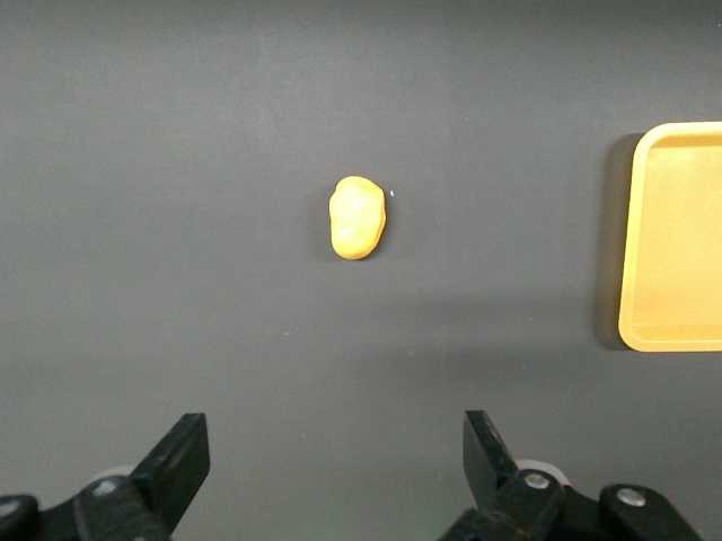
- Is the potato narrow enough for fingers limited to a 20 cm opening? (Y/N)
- Y
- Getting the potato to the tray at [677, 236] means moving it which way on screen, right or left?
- Right
